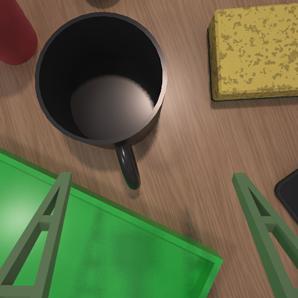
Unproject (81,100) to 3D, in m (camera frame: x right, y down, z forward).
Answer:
(-0.065, -0.047, 0.279)

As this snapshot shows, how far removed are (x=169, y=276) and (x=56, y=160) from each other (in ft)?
0.50

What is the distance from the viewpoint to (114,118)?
0.28 meters

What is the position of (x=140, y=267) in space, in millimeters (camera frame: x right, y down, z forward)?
(-8, 110, 274)

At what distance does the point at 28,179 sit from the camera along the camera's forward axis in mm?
277

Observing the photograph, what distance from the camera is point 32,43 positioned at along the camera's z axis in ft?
0.89

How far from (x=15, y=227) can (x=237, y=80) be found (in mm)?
242

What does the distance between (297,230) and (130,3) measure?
0.26 metres

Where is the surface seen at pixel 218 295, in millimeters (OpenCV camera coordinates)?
(63, 134, 276)

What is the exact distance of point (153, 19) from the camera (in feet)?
0.94

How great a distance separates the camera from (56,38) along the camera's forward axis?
0.657ft

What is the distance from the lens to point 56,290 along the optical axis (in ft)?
0.90

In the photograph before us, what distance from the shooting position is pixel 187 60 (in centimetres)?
28.5

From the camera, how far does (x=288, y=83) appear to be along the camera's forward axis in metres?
0.25

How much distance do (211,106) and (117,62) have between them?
3.89 inches

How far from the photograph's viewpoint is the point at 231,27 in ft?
0.83
